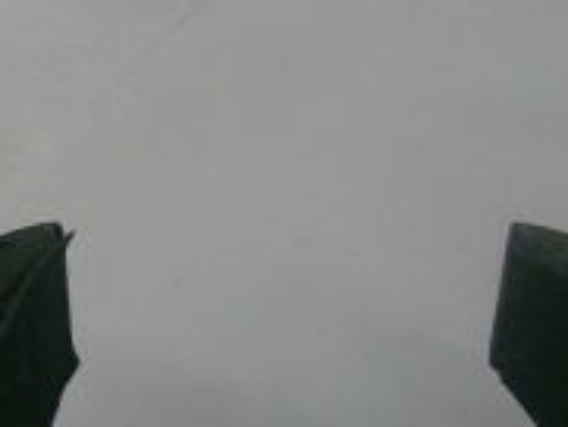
With the point at 378,186 as zero, what's the depth of the point at 196,73? Measure in centimetres. A rough figure will do.
Answer: 6
depth of the point at 506,10
Measure in centimetres. A rough figure will do.
Answer: 27
how far away is the point at 547,80 from the point at 186,48
Measure in centimetres. A rough figure will do.
Answer: 13
